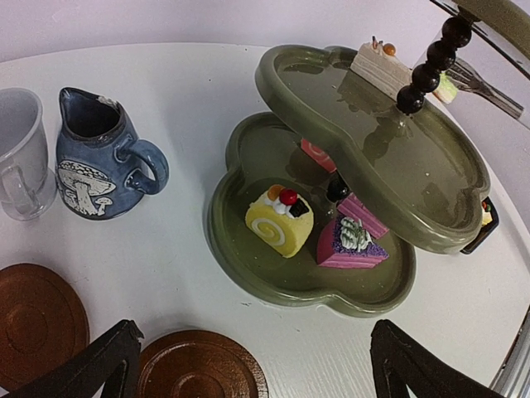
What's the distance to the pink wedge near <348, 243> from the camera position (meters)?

Approximately 0.256 meters.

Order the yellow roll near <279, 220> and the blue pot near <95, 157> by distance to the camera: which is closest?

the blue pot

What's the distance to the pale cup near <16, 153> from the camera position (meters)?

0.143 meters, roughly.

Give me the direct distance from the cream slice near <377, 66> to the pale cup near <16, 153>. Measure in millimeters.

approx 318 millimeters

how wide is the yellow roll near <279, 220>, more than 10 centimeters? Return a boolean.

false

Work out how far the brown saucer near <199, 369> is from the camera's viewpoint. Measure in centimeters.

Around 18.4 centimeters.

